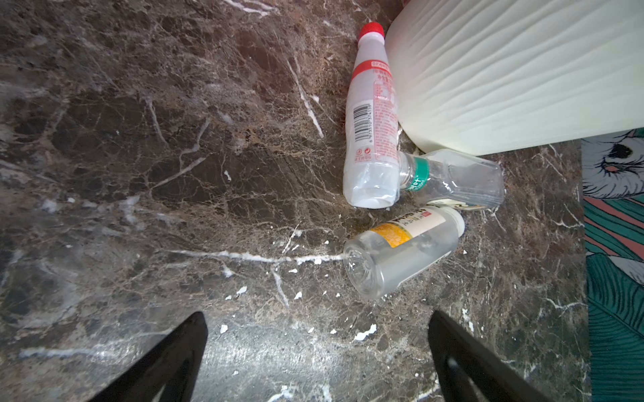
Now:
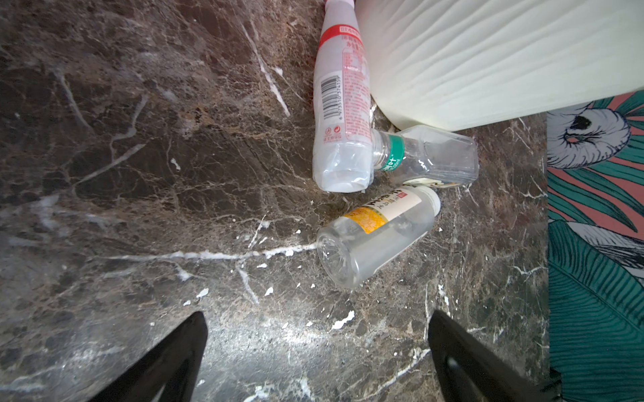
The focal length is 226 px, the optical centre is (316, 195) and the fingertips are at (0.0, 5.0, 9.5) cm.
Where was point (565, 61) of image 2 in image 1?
[591, 94]
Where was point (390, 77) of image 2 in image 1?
[416, 104]
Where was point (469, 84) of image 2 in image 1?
[494, 113]
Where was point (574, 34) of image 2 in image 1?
[599, 69]
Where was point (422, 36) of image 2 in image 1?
[448, 69]
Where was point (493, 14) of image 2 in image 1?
[517, 52]
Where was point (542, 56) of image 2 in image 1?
[566, 89]
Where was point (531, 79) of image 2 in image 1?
[555, 110]
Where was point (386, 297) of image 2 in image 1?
[408, 315]
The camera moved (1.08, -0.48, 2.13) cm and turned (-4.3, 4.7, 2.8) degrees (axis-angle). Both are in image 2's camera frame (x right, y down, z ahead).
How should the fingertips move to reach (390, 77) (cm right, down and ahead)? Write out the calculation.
Match in image 1: (416, 104)
Lens distortion: small
With the camera's turn undone = (416, 104) rotated by (4.3, -4.7, -2.8) degrees = (393, 83)
Disparity in y = 83 - 77 = 6 px, too small to triangulate
Estimated depth ~ 24.9 cm
Right of the camera ~ 8.2 cm
Down from the camera ~ -12.2 cm
From the fingertips = (right, down, depth) - fingertips = (8.2, -12.2, 24.9) - (0.0, 5.0, 9.5) = (8.2, -17.2, 15.4) cm
Would closing now pinch that exact spot? no
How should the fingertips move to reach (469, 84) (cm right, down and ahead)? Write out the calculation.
Match in image 1: (494, 113)
Lens distortion: small
With the camera's turn undone = (494, 113) rotated by (4.3, -4.7, -2.8) degrees = (466, 91)
Disparity in y = 91 - 84 = 7 px, too small to triangulate
Estimated depth ~ 20.6 cm
Right of the camera ~ 14.0 cm
Down from the camera ~ -9.4 cm
From the fingertips = (right, down, depth) - fingertips = (14.0, -9.4, 20.6) - (0.0, 5.0, 9.5) = (14.0, -14.4, 11.1) cm
Would closing now pinch that exact spot? no
